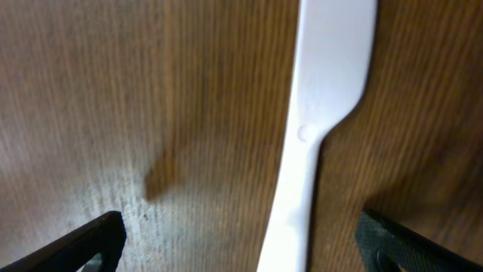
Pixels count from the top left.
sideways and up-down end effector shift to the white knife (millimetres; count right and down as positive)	[30, -71]
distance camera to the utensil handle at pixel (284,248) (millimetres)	103
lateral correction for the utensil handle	right
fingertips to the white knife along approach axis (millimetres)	12
